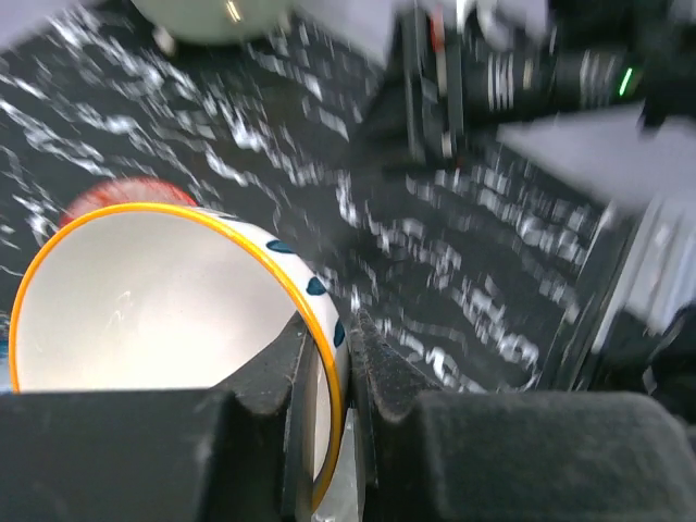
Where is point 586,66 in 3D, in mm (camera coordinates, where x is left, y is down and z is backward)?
(-150, -120, -256)

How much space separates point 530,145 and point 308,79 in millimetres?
314

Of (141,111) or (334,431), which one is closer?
(334,431)

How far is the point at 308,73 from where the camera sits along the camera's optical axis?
1.843ft

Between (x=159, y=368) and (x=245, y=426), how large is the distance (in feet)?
0.371

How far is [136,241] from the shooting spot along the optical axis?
12.7 centimetres

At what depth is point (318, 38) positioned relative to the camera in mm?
598

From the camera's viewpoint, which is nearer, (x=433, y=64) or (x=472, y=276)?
(x=433, y=64)

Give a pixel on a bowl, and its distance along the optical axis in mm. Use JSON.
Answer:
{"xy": [163, 294], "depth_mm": 135}

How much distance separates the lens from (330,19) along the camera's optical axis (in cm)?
62.0

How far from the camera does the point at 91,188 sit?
42.8cm

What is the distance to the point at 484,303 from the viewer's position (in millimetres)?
457

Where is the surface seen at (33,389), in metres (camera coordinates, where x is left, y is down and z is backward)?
(0.099, 0.041, -0.136)

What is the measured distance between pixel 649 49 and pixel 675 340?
24.7 centimetres

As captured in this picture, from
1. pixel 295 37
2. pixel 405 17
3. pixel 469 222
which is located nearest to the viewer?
pixel 405 17

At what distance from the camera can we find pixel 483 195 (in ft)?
1.726

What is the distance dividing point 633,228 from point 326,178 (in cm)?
40.7

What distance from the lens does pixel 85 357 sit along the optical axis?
139mm
